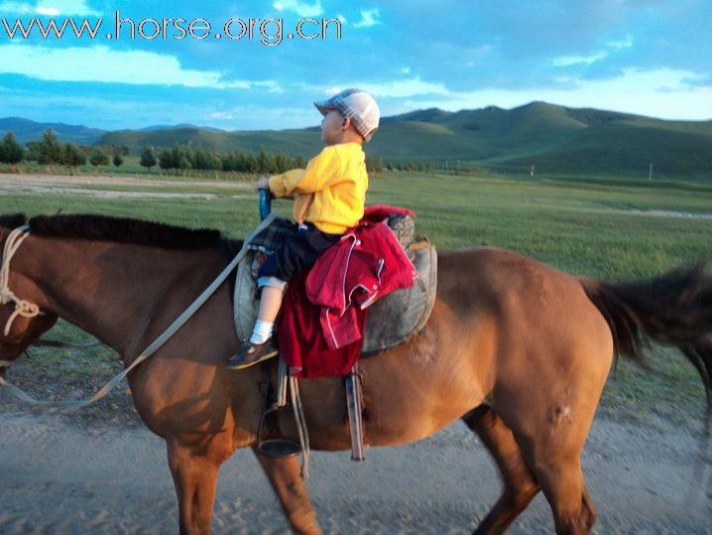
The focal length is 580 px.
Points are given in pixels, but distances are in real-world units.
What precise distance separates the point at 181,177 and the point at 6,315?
53.8 meters

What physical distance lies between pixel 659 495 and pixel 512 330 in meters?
2.05

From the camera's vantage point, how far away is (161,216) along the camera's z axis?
60.7ft

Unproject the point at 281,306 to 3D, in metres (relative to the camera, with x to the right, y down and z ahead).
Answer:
(-0.38, 0.20, 2.92)

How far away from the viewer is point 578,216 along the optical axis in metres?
24.3

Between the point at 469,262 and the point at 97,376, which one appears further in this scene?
the point at 97,376

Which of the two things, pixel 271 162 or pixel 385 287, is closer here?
pixel 385 287

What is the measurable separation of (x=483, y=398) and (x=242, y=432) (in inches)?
50.3

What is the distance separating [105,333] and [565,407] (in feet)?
8.29

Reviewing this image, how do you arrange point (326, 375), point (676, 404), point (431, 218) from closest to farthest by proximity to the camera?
point (326, 375) < point (676, 404) < point (431, 218)

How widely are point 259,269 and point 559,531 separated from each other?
2134 mm

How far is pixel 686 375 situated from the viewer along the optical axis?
6008mm

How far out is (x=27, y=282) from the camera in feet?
10.5

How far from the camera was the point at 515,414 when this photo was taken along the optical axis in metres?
3.00

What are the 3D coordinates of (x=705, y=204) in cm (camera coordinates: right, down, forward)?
(2258, -404, 3716)

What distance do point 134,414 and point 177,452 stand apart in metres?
2.24

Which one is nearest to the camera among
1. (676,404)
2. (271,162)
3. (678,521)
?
(678,521)

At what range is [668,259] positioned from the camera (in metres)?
12.5

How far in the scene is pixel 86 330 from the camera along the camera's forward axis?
3328 millimetres

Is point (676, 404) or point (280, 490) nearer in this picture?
point (280, 490)

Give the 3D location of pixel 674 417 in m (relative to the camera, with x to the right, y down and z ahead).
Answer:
(2.82, 1.32, 5.08)

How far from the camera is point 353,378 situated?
286cm

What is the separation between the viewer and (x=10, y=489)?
390 cm
